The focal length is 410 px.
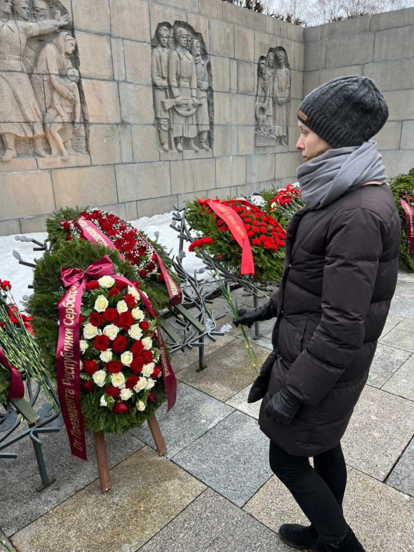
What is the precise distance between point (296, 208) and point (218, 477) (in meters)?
3.83

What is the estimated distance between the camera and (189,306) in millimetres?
4199

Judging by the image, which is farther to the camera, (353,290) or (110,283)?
(110,283)

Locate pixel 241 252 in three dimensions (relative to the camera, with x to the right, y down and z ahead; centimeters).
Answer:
(32, -21, 376)

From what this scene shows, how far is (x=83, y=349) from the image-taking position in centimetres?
200

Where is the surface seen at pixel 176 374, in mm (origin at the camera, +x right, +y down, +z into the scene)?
(-247, 795, 3320)

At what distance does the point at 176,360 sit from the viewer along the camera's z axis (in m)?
3.56

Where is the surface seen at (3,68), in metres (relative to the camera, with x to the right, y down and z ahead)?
(-2.80, -2.85, 5.66)

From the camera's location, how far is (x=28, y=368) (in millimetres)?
2289

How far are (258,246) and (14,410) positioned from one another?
7.83ft

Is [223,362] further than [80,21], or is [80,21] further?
[80,21]

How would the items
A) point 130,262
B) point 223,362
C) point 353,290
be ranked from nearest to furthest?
point 353,290
point 130,262
point 223,362

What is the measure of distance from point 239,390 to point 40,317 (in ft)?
5.11

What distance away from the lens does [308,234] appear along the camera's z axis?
53.4 inches

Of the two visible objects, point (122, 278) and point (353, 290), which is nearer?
point (353, 290)

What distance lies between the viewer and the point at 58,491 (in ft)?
7.13

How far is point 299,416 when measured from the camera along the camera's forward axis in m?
1.42

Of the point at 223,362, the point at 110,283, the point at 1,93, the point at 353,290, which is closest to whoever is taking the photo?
the point at 353,290

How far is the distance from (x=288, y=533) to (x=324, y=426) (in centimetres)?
75

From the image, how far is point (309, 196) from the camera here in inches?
54.1

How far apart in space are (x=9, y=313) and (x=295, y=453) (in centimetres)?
181

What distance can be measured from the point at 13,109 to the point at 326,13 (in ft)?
49.5

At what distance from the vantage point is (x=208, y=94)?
8.47m
